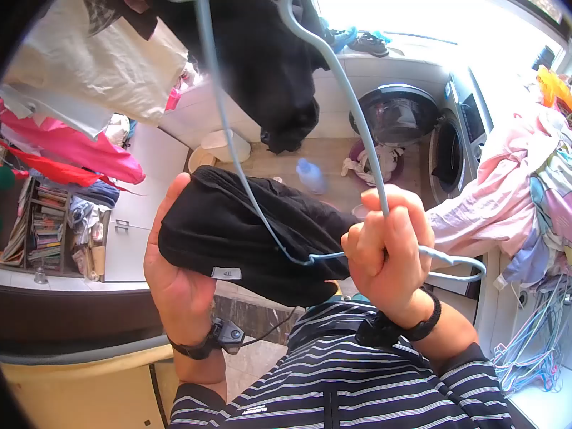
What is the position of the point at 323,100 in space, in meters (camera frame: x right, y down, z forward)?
(0.230, -0.739, 1.269)

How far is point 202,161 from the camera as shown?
1720 millimetres

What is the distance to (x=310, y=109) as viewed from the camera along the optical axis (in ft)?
1.653

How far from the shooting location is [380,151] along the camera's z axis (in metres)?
1.176

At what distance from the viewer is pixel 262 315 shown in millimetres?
1299

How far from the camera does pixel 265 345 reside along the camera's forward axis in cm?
123.1

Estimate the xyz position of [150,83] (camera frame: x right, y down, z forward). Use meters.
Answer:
(-0.359, -0.343, 0.412)

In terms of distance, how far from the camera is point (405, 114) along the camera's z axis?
778 millimetres

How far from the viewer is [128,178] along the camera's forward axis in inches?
32.33

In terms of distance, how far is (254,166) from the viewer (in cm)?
156.1

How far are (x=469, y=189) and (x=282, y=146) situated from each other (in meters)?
0.552

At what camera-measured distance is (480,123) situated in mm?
430

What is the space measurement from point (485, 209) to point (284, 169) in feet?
4.299

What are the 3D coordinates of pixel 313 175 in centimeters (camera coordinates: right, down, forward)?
(13.9, -20.0, 111.5)

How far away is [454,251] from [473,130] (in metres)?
0.411
